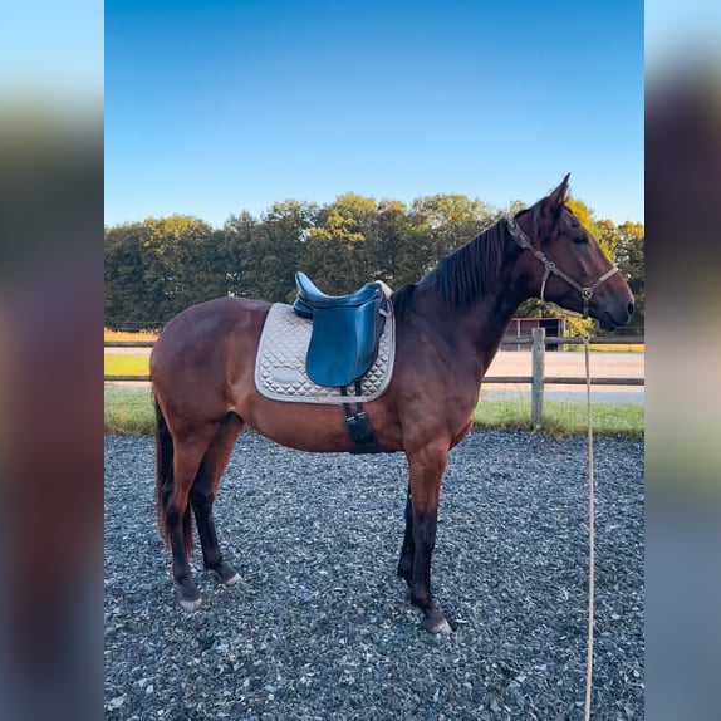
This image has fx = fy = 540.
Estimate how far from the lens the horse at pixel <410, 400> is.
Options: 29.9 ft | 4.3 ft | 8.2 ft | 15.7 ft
8.2 ft
